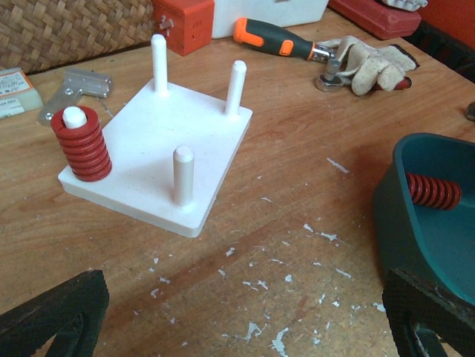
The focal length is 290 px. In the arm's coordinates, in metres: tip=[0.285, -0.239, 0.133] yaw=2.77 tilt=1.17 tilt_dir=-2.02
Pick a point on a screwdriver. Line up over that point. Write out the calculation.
Screwdriver: at (266, 37)
Going straight down, the gripper lands at: (213, 353)
Offset right in the picture: about 0.044 m
Offset up in the picture: about 0.382 m
Picture right, in the arm's axes = (cos(yaw), sin(yaw)) = (cos(2.77), sin(2.77)) = (-0.932, 0.363)
Picture up, in the arm's axes = (-sin(yaw), cos(yaw)) = (-0.363, -0.932)
Move = offset right * picture right + offset up * picture up = 0.044 * (-0.932, 0.363) + 0.382 * (-0.363, -0.932) = (-0.180, -0.340) m
New position = tip + move = (0.285, -0.239) + (-0.180, -0.340) = (0.105, -0.579) m
Distance to move = sqrt((-0.180)^2 + (-0.340)^2) = 0.385 m
Lined up to begin with (within 0.02 m)? 0.385 >= 0.02, so no
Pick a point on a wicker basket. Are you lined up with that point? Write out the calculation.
Wicker basket: at (45, 33)
Going straight down, the gripper lands at: (213, 353)
Offset right in the picture: about -0.194 m
Offset up in the picture: about 0.267 m
Picture right, in the arm's axes = (cos(yaw), sin(yaw)) = (cos(2.77), sin(2.77)) = (-0.932, 0.363)
Picture up, in the arm's axes = (-sin(yaw), cos(yaw)) = (-0.363, -0.932)
Move = offset right * picture right + offset up * picture up = -0.194 * (-0.932, 0.363) + 0.267 * (-0.363, -0.932) = (0.084, -0.319) m
New position = tip + move = (0.285, -0.239) + (0.084, -0.319) = (0.369, -0.558) m
Distance to move = sqrt(0.084^2 + (-0.319)^2) = 0.330 m
Lined up (within 0.02 m)? 0.330 >= 0.02, so no
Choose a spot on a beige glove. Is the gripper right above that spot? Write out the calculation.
Beige glove: at (372, 66)
Going straight down, the gripper lands at: (213, 353)
Offset right in the picture: about 0.185 m
Offset up in the picture: about 0.331 m
Picture right, in the arm's axes = (cos(yaw), sin(yaw)) = (cos(2.77), sin(2.77)) = (-0.932, 0.363)
Picture up, in the arm's axes = (-sin(yaw), cos(yaw)) = (-0.363, -0.932)
Move = offset right * picture right + offset up * picture up = 0.185 * (-0.932, 0.363) + 0.331 * (-0.363, -0.932) = (-0.293, -0.241) m
New position = tip + move = (0.285, -0.239) + (-0.293, -0.241) = (-0.008, -0.480) m
Distance to move = sqrt((-0.293)^2 + (-0.241)^2) = 0.379 m
Lined up (within 0.02 m)? 0.379 >= 0.02, so no
